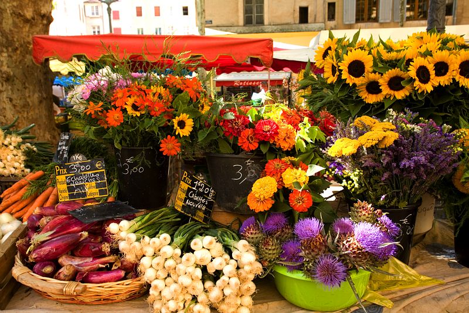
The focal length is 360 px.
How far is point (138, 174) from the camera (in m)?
1.917
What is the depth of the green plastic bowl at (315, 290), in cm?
140.8
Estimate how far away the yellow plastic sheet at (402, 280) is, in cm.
165.5
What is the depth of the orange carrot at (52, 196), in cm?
220.9
